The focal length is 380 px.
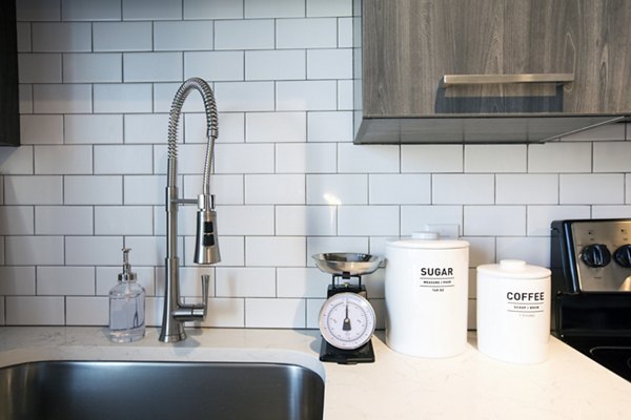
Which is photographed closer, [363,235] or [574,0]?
[574,0]

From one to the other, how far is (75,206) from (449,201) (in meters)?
1.05

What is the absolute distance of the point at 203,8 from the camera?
1.06 meters

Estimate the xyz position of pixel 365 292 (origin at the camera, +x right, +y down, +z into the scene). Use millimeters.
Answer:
(117, 193, 891)

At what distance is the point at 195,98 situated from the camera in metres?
1.06

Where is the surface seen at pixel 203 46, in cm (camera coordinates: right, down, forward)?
(-31, -46, 107)

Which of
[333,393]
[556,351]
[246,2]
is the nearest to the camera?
[333,393]

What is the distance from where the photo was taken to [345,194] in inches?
41.7

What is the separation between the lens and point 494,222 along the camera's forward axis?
1052 mm

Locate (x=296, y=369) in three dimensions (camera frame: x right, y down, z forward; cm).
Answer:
(-5, 38, 92)

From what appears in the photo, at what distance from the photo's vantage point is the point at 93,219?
1.08 meters

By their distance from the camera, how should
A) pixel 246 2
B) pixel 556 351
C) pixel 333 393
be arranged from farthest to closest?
pixel 246 2 → pixel 556 351 → pixel 333 393

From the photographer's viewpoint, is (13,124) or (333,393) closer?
(333,393)

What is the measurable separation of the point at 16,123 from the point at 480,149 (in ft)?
4.22

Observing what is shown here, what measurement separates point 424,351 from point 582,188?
0.64 metres

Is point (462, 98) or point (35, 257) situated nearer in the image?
point (462, 98)

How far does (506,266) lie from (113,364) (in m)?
0.96

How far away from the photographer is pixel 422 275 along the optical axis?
0.83 meters

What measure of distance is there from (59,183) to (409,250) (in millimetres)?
981

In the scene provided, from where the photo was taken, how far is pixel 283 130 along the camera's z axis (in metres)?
1.06

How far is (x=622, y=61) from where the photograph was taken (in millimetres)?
708

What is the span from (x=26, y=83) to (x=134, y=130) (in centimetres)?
33

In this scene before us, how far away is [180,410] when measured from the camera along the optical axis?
36.4 inches
